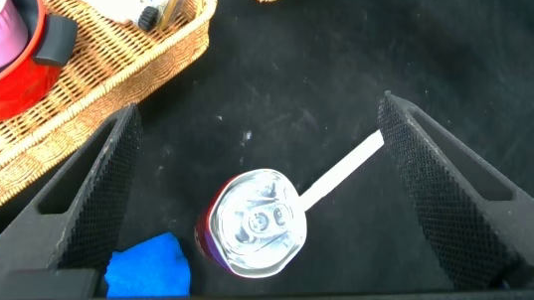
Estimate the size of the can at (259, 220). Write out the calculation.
True span: about 5.6 cm
Endpoints: (224, 267), (289, 180)
Apparent span = sqrt((289 - 224)^2 + (267 - 180)^2) = 109 px
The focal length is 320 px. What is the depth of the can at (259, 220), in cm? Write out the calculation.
Depth = focal length * true span / apparent span = 320 * 5.6 / 109 = 16.4 cm
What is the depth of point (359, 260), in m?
0.314
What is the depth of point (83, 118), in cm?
27.2
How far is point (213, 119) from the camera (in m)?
0.342
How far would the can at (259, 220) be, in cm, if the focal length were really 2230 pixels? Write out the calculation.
Depth = focal length * true span / apparent span = 2230 * 5.6 / 109 = 114.6 cm
